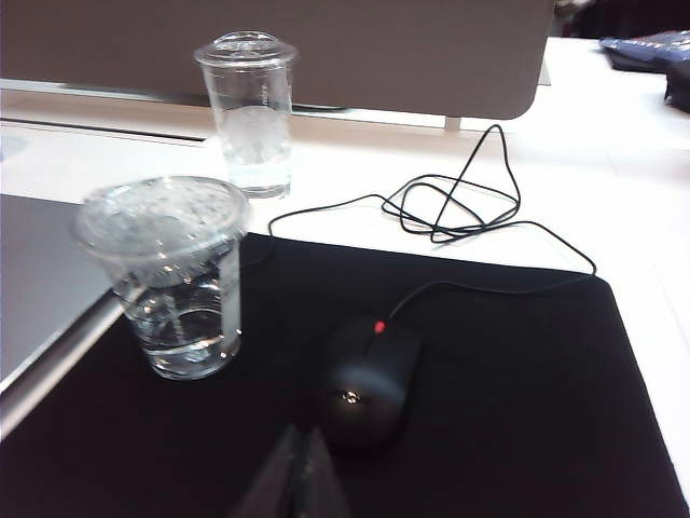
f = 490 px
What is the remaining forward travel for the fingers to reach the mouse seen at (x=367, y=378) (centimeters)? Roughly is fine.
14
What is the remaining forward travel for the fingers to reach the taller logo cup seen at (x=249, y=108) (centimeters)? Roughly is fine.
39
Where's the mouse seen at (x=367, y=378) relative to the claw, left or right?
right
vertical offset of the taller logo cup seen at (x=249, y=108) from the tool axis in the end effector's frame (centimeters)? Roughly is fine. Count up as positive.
-4
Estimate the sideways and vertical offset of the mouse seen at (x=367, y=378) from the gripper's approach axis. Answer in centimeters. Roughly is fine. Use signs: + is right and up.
[1, -12]
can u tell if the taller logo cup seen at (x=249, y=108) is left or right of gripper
left
